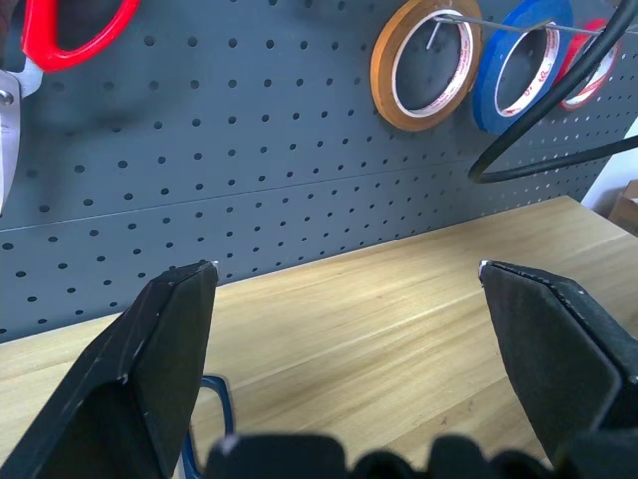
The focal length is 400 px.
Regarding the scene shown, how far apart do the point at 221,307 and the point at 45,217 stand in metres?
0.147

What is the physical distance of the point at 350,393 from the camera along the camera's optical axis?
293 millimetres

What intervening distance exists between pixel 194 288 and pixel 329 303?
0.905ft

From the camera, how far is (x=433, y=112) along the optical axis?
333 millimetres

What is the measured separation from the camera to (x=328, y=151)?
322 mm

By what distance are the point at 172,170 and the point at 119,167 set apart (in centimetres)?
3.4

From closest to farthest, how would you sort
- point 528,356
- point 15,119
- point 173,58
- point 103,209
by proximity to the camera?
point 528,356, point 15,119, point 173,58, point 103,209

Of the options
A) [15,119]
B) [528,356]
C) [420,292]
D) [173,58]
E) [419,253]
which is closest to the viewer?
[528,356]

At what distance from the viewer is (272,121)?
28.2 cm

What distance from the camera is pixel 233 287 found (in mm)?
359

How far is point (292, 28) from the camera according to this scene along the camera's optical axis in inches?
9.73

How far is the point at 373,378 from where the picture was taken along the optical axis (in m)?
0.305

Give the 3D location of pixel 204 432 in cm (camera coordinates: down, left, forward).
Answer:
(12.6, 7.5, 25.8)

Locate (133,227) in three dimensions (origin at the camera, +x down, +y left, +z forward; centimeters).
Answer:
(-1.1, 13.4, 28.4)

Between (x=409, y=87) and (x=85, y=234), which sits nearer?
(x=85, y=234)

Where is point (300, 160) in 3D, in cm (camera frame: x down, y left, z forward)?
(-6.5, 1.5, 31.5)

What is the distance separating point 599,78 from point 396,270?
0.299 meters

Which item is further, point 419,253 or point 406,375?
point 419,253

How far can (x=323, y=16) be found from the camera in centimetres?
25.1

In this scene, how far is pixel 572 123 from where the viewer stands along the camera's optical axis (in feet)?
1.549

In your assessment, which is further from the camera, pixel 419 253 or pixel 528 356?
pixel 419 253

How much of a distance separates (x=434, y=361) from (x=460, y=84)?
0.762 ft

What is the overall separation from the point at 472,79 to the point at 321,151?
145 mm
